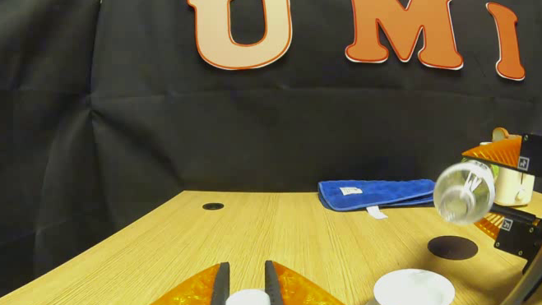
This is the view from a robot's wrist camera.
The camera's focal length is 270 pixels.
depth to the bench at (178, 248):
41.5cm
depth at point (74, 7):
47.4cm
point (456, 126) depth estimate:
66.2cm
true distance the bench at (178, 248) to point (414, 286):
37.8cm
